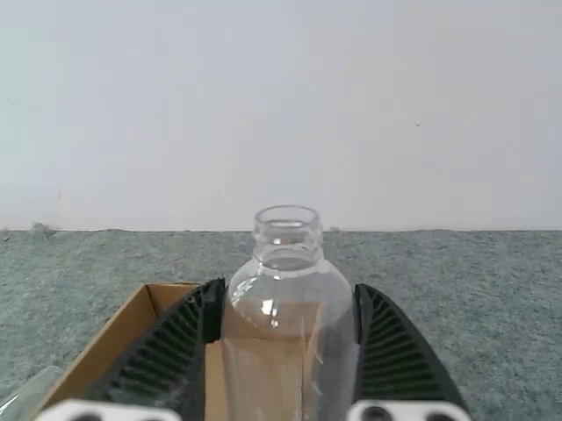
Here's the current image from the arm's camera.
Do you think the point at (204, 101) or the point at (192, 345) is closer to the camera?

the point at (192, 345)

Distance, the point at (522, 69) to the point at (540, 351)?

approximately 27cm

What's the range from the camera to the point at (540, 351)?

approximately 31cm

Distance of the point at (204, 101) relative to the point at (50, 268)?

approximately 27cm

